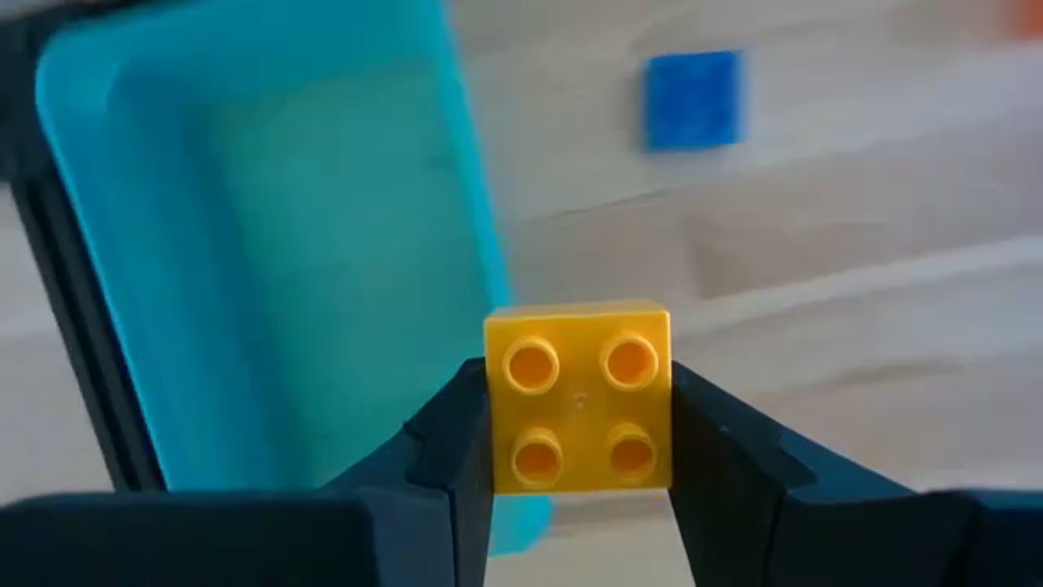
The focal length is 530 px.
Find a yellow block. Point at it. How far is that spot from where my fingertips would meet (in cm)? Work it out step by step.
Where the fingertips would meet: pixel (574, 391), depth ≈ 11.0 cm
Yellow block: pixel (580, 397), depth ≈ 8.6 cm
Ahead = object depth − fingertip depth = 8.6 − 11.0 = -2.4 cm
Right of the fingertips ≈ -0.1 cm
Down from the fingertips ≈ -0.3 cm
Total distance = √(ahead² + right² + down²) = √((-2.4)² + (-0.1)² + (-0.3)²) = 2.4 cm
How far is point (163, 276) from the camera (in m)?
0.207
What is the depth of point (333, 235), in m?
0.225
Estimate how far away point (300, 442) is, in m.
0.237
